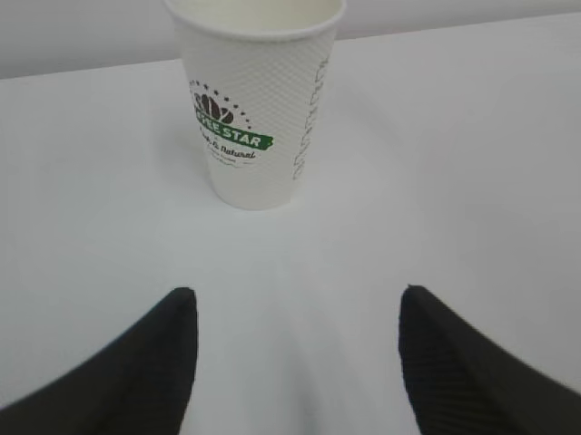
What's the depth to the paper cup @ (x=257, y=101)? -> About 8.2 in
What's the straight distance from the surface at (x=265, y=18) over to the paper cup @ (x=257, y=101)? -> About 3.0 in
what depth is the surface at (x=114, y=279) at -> About 9.2 in
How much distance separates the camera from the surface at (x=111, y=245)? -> About 9.9 in
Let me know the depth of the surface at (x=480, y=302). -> About 9.2 in
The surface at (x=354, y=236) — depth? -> About 10.4 in
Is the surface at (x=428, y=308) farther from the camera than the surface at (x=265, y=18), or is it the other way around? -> The surface at (x=265, y=18)
